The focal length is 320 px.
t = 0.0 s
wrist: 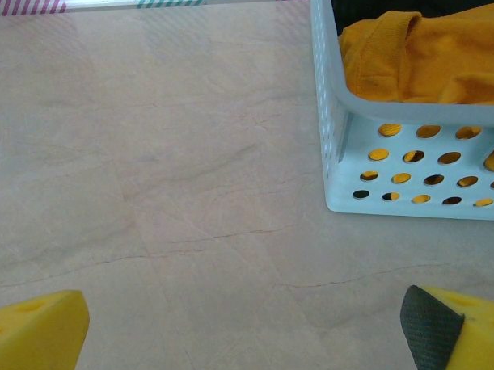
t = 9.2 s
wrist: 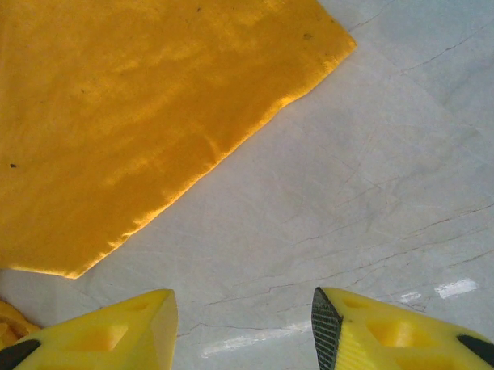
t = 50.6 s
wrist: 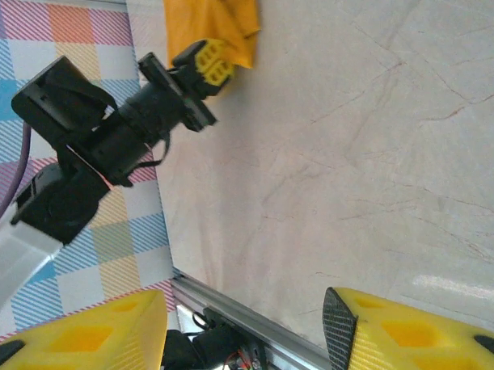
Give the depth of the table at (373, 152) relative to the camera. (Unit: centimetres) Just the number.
26.7
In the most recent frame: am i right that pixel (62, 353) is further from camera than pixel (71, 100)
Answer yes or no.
no
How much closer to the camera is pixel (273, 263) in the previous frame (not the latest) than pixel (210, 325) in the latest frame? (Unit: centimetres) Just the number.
39.2
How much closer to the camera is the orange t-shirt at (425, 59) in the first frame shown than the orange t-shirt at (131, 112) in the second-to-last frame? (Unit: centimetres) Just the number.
3.3
